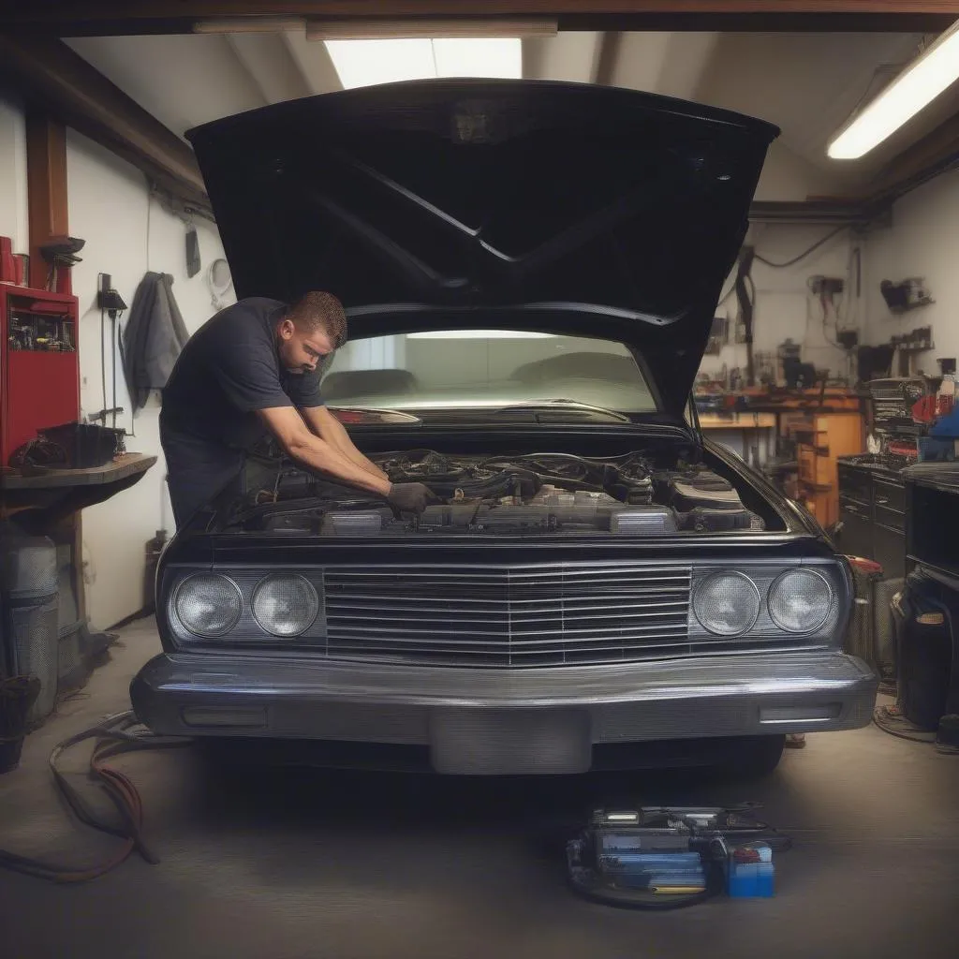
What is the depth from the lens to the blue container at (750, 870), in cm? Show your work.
Opposite edges: (750, 842), (750, 898)
Actual span across the view ≈ 11.8 cm
Apparent span = 898 − 842 = 56 px
Focal length ≈ 990 px
Depth = focal length × actual span ÷ apparent span = 990 × 11.8 ÷ 56 = 208.6 cm
